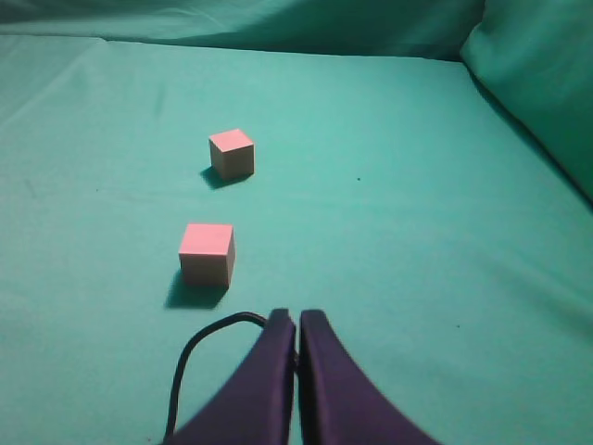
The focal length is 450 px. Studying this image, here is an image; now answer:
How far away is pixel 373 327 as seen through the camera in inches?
10.75

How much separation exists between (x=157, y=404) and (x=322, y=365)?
17.6cm

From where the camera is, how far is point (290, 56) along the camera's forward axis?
2.098 feet

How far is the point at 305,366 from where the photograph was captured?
97mm

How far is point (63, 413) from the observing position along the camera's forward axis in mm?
224

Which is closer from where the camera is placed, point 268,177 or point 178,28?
point 268,177

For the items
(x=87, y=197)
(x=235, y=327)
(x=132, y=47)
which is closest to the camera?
(x=235, y=327)

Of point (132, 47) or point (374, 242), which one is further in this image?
point (132, 47)

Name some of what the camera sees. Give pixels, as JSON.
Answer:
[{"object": "thin black cable", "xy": [187, 353]}]

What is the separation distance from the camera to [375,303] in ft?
0.945

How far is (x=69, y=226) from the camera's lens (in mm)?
337

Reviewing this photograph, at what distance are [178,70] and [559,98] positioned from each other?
43.4cm

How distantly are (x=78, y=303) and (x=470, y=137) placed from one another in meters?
0.385

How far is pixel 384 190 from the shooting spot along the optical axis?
15.23 inches

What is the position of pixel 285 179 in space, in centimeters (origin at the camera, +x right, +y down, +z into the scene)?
(-1.1, -2.3, 39.7)

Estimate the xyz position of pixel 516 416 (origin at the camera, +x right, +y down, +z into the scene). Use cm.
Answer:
(11.0, 10.7, 23.2)

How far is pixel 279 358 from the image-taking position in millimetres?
88

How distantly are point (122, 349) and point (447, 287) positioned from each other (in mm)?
203
